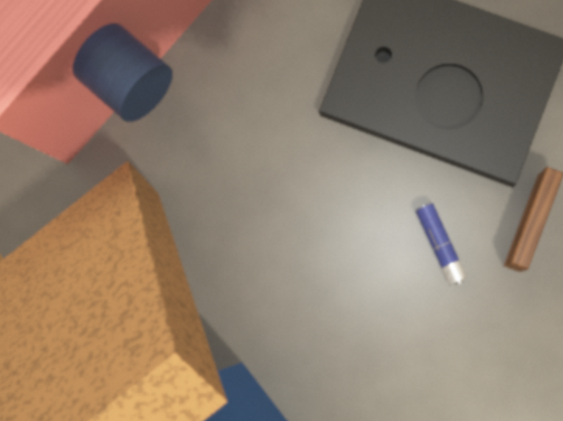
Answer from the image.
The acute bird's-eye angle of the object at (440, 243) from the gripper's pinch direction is 66°.
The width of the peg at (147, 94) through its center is 3 centimeters.
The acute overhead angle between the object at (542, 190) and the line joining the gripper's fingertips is 69°.
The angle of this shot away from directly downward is 11°.
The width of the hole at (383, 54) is 1 centimeter.
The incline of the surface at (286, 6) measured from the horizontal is 0°.
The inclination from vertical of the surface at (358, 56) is 90°.
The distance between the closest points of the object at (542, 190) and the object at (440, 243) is 2 centimeters.
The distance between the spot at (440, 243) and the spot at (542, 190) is 6 centimeters.
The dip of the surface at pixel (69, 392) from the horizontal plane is 54°.
